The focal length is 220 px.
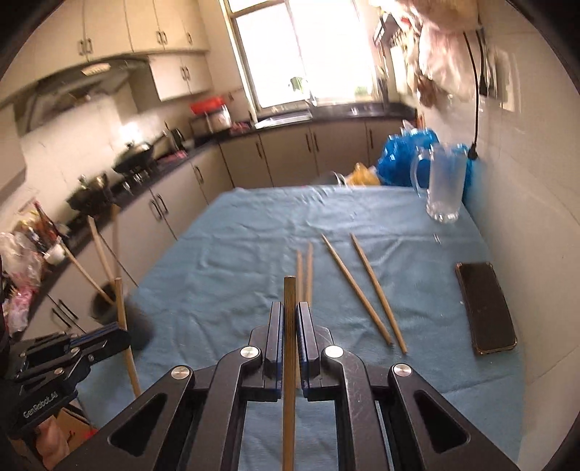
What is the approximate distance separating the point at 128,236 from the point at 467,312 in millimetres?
1264

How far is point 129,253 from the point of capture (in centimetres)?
92.6

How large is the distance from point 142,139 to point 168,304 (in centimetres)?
173.3

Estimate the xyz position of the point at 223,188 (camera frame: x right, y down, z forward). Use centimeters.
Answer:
(-49.3, -48.9, 167.1)

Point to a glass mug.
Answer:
(444,185)

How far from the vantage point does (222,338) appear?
0.293 metres

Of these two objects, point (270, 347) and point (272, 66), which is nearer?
point (270, 347)

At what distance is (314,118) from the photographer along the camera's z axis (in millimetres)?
1261

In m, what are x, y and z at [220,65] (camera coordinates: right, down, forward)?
(-0.630, -1.762, 1.513)

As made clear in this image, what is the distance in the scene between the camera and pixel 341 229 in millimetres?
428

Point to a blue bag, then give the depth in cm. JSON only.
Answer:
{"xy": [406, 152], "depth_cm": 61.2}

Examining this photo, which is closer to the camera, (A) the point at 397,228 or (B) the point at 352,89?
(A) the point at 397,228

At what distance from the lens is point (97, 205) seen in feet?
2.922

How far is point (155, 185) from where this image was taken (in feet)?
3.461

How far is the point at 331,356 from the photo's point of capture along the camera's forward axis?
75 millimetres

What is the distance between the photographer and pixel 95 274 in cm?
72.9

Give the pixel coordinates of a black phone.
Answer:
(486, 308)

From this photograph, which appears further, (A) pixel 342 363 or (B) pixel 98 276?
(B) pixel 98 276

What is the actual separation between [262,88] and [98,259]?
197.2 cm

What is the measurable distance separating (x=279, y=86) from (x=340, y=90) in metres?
0.574
